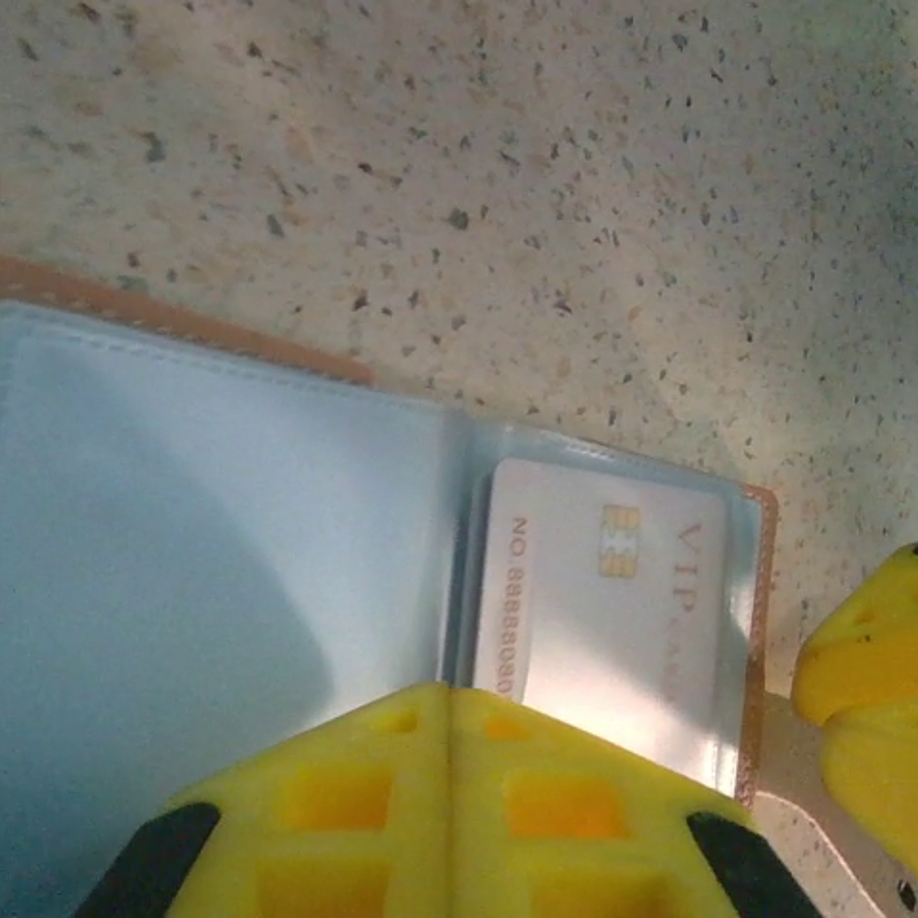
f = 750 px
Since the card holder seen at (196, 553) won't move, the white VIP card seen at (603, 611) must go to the left in the image to meet it.
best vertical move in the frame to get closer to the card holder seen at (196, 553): up
